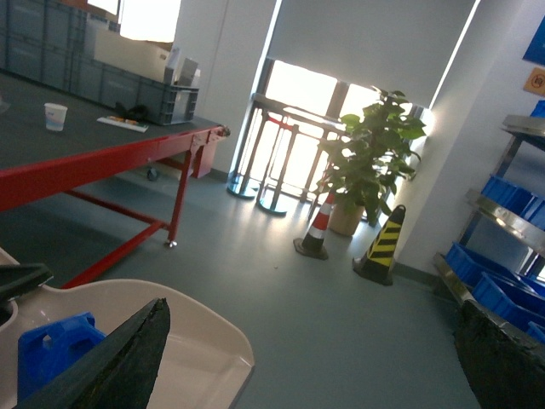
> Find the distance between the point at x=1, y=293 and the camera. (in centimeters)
23.4 cm
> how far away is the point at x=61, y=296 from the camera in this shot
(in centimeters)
27.7 cm
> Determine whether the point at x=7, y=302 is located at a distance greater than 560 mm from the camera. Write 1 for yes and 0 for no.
0
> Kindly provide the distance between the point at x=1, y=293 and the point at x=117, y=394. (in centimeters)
22.6 cm
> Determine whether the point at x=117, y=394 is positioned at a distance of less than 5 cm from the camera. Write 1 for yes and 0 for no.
0
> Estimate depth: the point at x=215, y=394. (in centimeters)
28.1 cm
